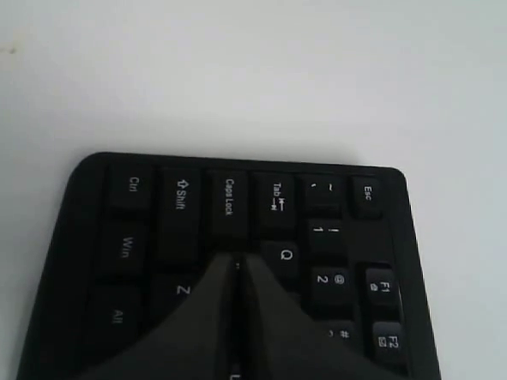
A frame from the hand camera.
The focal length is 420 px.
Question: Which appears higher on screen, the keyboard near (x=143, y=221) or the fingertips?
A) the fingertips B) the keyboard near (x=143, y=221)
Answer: B) the keyboard near (x=143, y=221)

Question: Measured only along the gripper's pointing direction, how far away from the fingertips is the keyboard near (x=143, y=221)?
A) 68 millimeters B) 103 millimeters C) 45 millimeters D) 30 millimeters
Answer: C) 45 millimeters

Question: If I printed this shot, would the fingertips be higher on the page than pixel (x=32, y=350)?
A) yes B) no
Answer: A) yes

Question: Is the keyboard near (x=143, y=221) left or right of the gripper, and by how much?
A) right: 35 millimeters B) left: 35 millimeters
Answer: B) left: 35 millimeters

